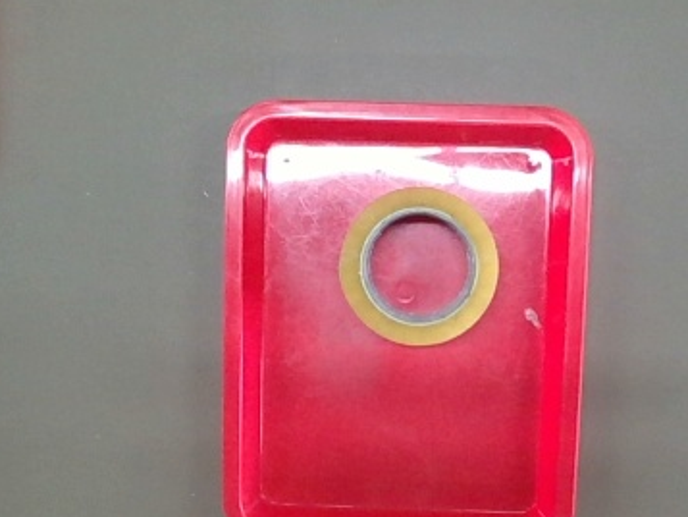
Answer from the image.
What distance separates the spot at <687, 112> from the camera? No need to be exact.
It's 55 cm away.
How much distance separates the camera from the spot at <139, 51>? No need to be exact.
Maybe 59 cm.
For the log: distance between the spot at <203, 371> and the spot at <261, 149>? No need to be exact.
Best guess: 18 cm.
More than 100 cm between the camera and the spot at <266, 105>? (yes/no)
No.
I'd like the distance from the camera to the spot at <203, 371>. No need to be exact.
That's 59 cm.
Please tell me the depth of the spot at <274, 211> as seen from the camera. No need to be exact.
58 cm, roughly.
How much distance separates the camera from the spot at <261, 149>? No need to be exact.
It's 57 cm away.
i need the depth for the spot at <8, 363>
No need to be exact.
Looks like 61 cm.
